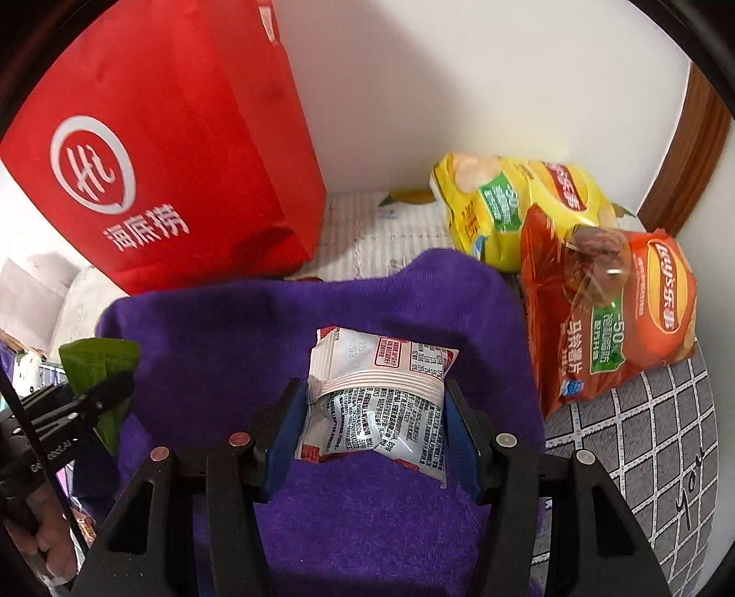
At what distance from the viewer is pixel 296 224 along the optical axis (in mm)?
179

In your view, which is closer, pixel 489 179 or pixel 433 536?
pixel 433 536

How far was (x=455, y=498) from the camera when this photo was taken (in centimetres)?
12.4

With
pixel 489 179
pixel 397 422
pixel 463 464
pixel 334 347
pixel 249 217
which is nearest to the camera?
pixel 463 464

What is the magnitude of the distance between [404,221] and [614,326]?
0.602 feet

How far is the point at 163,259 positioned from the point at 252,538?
0.210m

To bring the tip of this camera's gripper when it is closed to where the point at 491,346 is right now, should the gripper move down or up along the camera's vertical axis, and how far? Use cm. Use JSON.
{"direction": "up", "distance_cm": 1.9}

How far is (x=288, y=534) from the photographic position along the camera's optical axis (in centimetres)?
12.3

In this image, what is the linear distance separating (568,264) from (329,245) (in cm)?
17.9

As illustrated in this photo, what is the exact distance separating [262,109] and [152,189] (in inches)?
3.09

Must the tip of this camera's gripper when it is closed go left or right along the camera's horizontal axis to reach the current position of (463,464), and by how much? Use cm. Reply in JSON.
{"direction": "right", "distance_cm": 2.7}

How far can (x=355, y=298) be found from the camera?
0.540ft

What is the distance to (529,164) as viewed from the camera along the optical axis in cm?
17.6

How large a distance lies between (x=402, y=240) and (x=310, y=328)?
0.107 metres

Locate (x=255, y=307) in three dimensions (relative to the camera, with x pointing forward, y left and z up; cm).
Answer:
(17.2, 7.6, 0.3)

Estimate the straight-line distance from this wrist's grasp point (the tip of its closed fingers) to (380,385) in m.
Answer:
0.026

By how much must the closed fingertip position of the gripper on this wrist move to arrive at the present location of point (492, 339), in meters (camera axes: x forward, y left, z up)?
(0.007, -0.061, 0.023)

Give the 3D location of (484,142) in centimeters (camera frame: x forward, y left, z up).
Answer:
(22.1, -10.7, 16.3)

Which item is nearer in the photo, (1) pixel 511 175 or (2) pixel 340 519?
(2) pixel 340 519

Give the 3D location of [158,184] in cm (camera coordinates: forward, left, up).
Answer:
(11.3, 12.1, 7.2)

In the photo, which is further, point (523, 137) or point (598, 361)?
point (523, 137)

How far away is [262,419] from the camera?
0.084 m

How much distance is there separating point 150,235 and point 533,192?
271mm

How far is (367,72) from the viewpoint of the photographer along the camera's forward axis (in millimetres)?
165

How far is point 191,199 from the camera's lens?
5.07 inches

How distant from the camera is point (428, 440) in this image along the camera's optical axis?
9.8 cm

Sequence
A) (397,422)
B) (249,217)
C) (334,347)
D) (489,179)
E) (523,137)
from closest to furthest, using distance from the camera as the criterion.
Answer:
(397,422) → (334,347) → (249,217) → (489,179) → (523,137)
